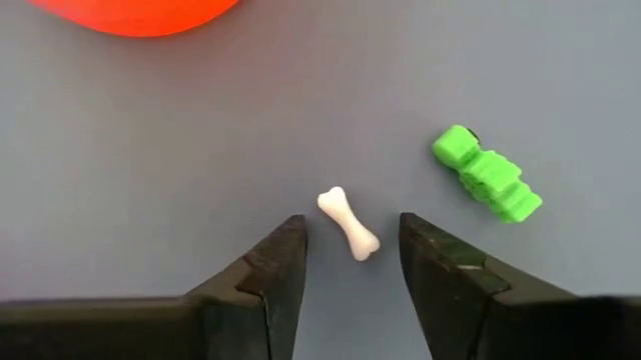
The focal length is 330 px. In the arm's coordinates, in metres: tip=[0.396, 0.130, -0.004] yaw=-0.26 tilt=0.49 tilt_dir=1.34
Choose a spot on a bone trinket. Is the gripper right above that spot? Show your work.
Bone trinket: pixel (349, 223)
Going straight down, the gripper lands at: (349, 233)
Gap right in the picture ≈ 0.000 m
Gap up in the picture ≈ 0.004 m
Picture right, in the arm's axes = (cos(yaw), sin(yaw)) = (cos(-0.26), sin(-0.26)) = (0.966, -0.257)
Picture up, in the arm's axes = (-sin(yaw), cos(yaw)) = (0.257, 0.966)
Move = gap right × picture right + gap up × picture up = 0.000 × (0.966, -0.257) + 0.004 × (0.257, 0.966) = (0.001, 0.004) m
New position = tip + move = (0.396, 0.130) + (0.001, 0.004) = (0.397, 0.134) m
Length of the move = √(0.001² + 0.004²) = 0.004 m
Lined up (within 0.02 m)? 0.004 < 0.02, so yes
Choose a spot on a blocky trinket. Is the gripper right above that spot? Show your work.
Blocky trinket: pixel (487, 179)
Going straight down, the gripper lands at: (349, 233)
Gap right in the picture ≈ 0.039 m
Gap up in the picture ≈ 0.017 m
Picture right, in the arm's axes = (cos(yaw), sin(yaw)) = (cos(-0.26), sin(-0.26)) = (0.966, -0.257)
Picture up, in the arm's axes = (-sin(yaw), cos(yaw)) = (0.257, 0.966)
Move = gap right × picture right + gap up × picture up = 0.039 × (0.966, -0.257) + 0.017 × (0.257, 0.966) = (0.042, 0.006) m
New position = tip + move = (0.396, 0.130) + (0.042, 0.006) = (0.438, 0.136) m
Length of the move = √(0.042² + 0.006²) = 0.042 m
Lined up (within 0.02 m)? 0.042 ≥ 0.02, so no
